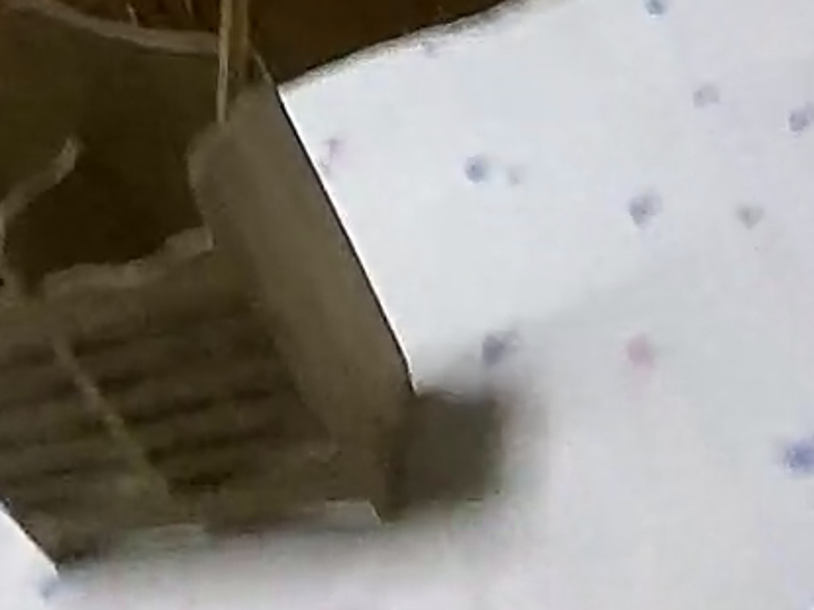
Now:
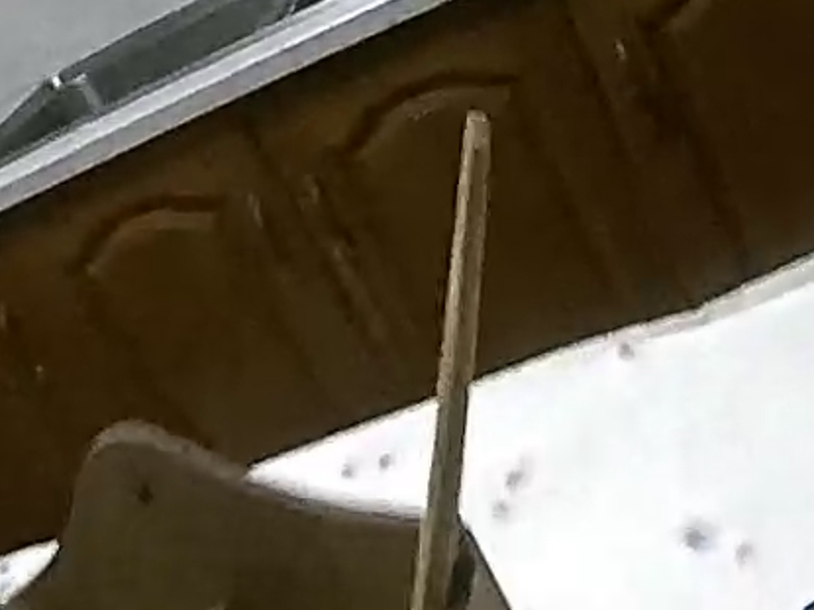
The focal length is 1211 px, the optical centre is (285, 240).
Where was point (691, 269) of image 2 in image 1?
hidden
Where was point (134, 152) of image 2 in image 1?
out of view
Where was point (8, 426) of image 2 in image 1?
out of view
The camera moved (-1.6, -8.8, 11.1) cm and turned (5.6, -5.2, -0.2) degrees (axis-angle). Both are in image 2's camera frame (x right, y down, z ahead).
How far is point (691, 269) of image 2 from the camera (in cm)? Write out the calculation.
Same point in image 1: hidden, so can't triangulate
Depth by eye ≈ 128.7 cm
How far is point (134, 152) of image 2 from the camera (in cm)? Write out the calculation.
Same point in image 1: out of view, so can't triangulate
Depth by eye ≈ 132.4 cm
